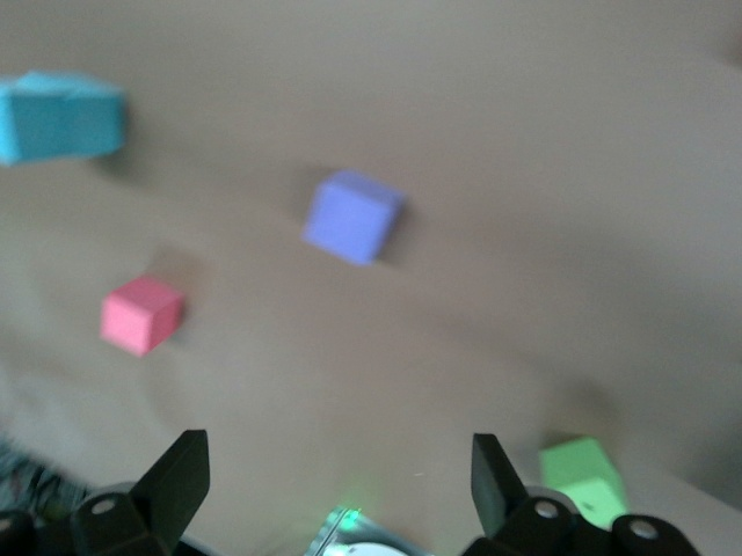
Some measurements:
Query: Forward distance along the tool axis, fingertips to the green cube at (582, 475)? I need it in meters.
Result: Approx. 0.261 meters
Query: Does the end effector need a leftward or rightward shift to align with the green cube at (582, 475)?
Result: Right
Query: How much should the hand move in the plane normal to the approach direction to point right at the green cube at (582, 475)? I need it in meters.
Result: Right by 0.222 meters, down by 0.167 meters
